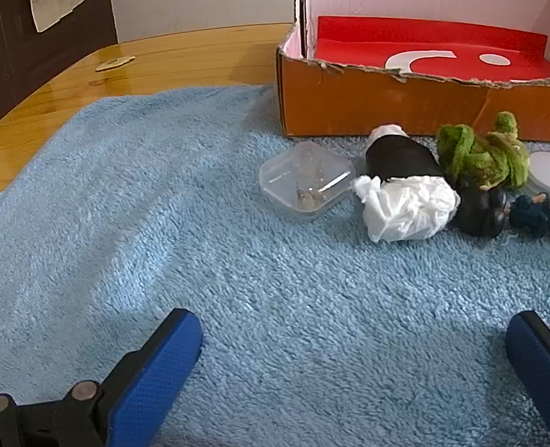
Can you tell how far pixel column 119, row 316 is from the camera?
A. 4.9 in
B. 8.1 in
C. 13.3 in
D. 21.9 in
A
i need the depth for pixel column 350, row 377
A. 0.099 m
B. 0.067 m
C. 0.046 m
A
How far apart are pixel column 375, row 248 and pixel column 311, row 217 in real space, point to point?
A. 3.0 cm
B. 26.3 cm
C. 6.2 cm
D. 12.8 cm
A
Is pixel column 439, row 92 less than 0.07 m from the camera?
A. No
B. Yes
A
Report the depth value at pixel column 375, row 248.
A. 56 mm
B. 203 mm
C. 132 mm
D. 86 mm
C
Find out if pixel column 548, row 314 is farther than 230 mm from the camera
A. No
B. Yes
A
